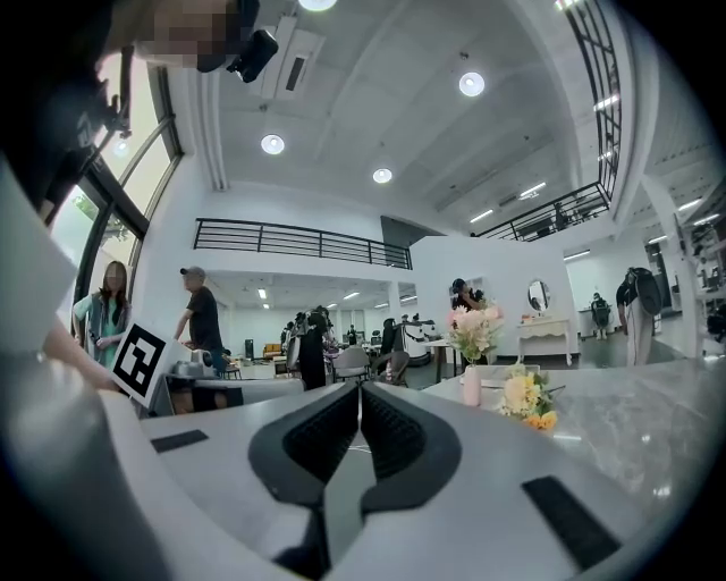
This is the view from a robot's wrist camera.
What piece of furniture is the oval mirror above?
A white table
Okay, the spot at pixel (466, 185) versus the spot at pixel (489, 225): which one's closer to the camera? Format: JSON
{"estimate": "spot at pixel (466, 185)"}
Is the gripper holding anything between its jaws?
No, the gripper's jaws are not holding anything.
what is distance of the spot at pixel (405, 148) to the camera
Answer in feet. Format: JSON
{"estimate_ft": 12.5}
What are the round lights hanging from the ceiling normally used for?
They are used to light up the room.
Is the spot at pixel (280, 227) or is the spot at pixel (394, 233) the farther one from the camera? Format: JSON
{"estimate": "spot at pixel (394, 233)"}
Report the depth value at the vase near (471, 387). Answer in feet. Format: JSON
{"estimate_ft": 1.4}
